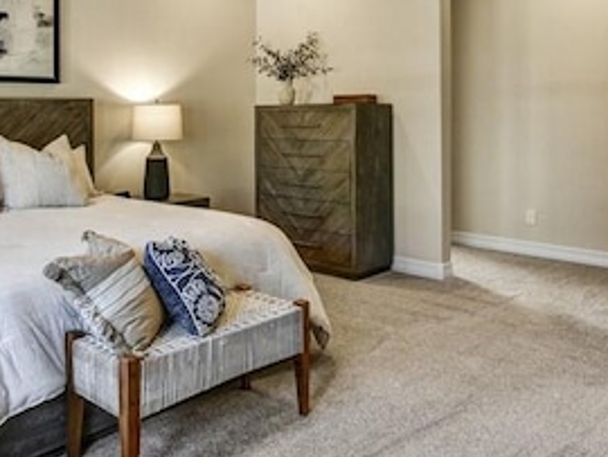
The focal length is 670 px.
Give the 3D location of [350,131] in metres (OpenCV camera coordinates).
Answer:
(0.33, -0.75, 5.03)

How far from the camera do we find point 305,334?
2879 mm

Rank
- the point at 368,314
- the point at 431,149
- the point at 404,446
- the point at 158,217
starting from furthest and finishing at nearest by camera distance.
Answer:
the point at 431,149 → the point at 368,314 → the point at 158,217 → the point at 404,446

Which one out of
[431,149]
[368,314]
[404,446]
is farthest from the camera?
[431,149]

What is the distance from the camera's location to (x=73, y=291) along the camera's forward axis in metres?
2.35

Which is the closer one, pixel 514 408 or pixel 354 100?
pixel 514 408

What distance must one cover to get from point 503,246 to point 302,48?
2.60m

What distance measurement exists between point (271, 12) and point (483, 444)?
4.36 meters

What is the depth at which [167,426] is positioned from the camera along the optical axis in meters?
2.84

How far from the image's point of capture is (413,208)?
541 centimetres

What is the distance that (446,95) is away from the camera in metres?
5.18

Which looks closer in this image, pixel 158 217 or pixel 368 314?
pixel 158 217

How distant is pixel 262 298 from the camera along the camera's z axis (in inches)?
117

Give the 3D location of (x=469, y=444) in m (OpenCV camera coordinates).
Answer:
(0.62, 0.80, 2.81)

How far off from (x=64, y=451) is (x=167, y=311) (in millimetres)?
655

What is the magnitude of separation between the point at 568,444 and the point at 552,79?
3920mm

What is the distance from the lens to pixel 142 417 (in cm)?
230

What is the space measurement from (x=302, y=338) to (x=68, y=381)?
94 cm

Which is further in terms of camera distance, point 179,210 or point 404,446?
point 179,210

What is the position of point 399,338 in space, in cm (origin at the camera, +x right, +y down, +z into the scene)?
(51, 58, 396)

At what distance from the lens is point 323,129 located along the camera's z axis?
520 centimetres

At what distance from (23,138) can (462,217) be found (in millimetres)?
4187

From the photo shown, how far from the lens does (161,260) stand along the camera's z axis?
2.57 metres
